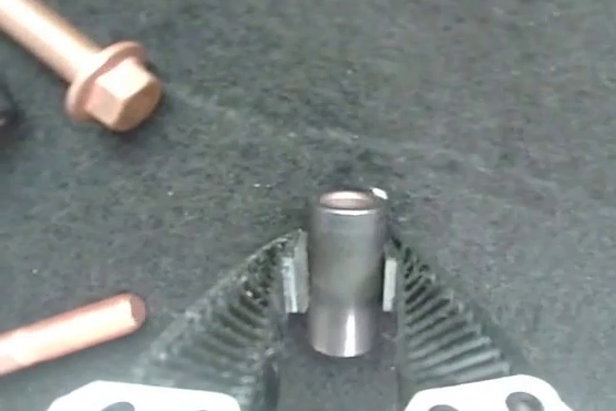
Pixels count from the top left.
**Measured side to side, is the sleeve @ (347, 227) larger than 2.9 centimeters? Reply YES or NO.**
NO

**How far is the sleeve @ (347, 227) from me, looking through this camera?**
Roughly 4.3 inches

